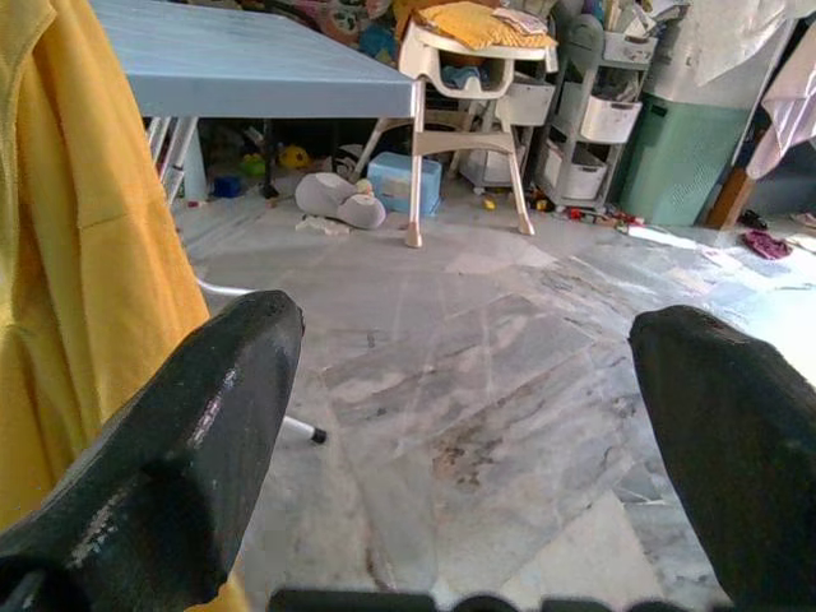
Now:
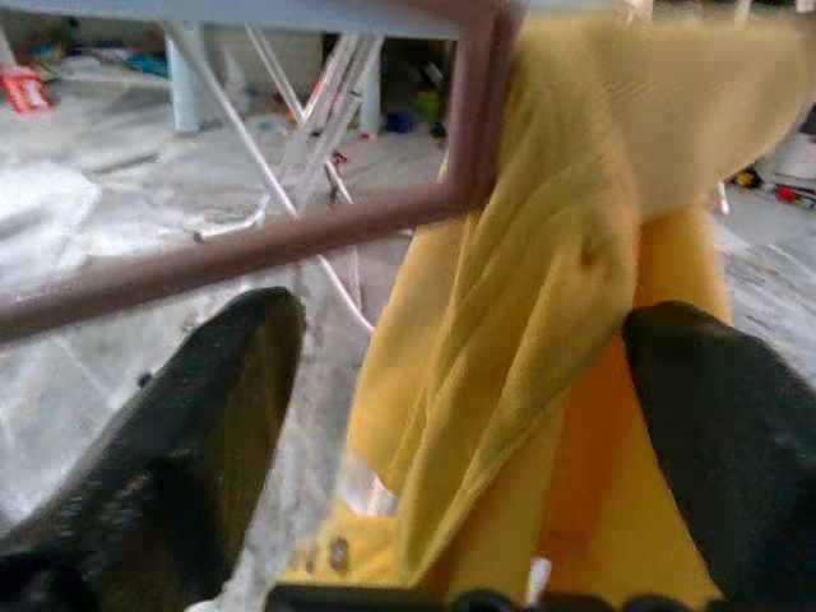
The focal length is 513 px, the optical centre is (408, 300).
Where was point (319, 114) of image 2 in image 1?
hidden
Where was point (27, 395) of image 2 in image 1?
out of view
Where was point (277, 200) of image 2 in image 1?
hidden
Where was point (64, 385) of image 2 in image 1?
out of view
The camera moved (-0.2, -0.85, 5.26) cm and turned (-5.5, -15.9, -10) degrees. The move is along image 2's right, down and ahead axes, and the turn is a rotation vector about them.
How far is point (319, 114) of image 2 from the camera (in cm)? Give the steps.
In image 1: hidden, so can't triangulate
Depth ≈ 106.4 cm
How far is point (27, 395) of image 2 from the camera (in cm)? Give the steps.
In image 1: out of view, so can't triangulate
Depth ≈ 99.1 cm
